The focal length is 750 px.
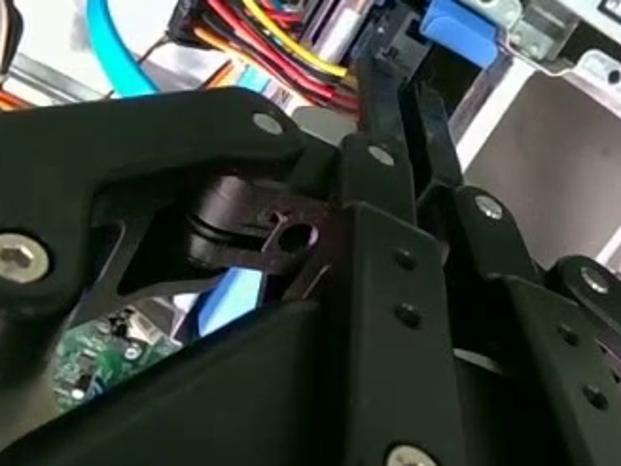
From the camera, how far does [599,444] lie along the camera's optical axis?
78mm

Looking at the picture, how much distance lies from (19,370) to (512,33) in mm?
125

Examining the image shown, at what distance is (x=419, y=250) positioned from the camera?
0.321 feet

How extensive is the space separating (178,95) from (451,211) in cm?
5.0

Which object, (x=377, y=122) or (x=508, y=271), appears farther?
(x=377, y=122)

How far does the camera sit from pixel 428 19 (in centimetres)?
15.3

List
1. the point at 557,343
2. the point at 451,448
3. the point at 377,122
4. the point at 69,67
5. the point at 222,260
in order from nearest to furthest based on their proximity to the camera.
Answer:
the point at 451,448
the point at 557,343
the point at 222,260
the point at 377,122
the point at 69,67

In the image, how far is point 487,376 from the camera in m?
0.094

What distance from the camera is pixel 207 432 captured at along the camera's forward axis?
70 millimetres

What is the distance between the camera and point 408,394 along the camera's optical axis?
74mm

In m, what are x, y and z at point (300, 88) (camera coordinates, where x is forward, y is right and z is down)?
(0.174, -0.002, -0.034)

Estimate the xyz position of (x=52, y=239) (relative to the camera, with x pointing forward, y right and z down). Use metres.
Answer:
(0.075, -0.026, 0.001)

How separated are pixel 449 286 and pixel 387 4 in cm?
7.8

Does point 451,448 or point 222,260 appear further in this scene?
point 222,260

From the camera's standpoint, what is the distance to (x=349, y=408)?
0.070m

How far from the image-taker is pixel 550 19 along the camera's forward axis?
0.514ft

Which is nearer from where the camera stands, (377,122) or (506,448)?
(506,448)

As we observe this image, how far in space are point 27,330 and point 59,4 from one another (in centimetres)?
26.3

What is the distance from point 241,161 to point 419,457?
0.052 metres

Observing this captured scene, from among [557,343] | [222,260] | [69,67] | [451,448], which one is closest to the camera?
[451,448]

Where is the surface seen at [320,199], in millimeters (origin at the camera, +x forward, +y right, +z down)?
(116, 2, -5)

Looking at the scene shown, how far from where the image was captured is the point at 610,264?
0.570 ft
